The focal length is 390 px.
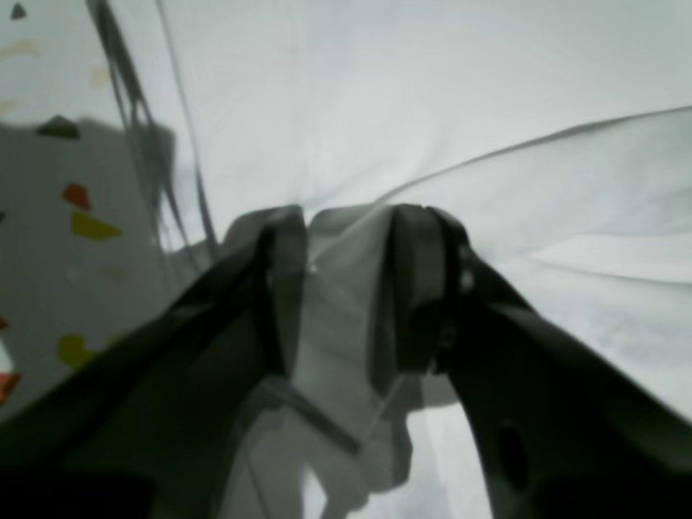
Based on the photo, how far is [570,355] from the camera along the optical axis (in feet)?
0.203

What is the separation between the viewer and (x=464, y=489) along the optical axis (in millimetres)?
114

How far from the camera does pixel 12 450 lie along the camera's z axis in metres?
0.049

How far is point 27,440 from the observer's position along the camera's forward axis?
5.0 cm

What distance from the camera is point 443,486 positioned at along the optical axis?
11.4 cm

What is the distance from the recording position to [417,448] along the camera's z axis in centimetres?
11.3
